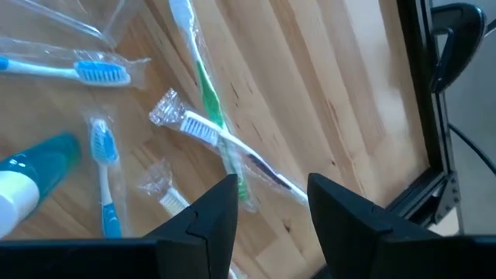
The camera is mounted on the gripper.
Using the usual image convention with the origin at the top-left corner, which has a greater row index: the green toothbrush at x=187, y=12 or the white cap at x=19, y=192?
(a) the green toothbrush (b) the white cap

b

Panning a tight window horizontally from the green toothbrush at x=187, y=12 toward the white cap at x=19, y=192: is that a pan to the right or left?
(a) left (b) right

a

If the small blue bottle at x=35, y=170 were pushed directly away from the green toothbrush at x=187, y=12, would it move to the left or right in the image?
(a) left (b) right

a

Compared with the spot now at the image centre, does the small blue bottle at x=35, y=170 slip out of the picture earlier or later when the camera turns left?
(a) earlier (b) later

b

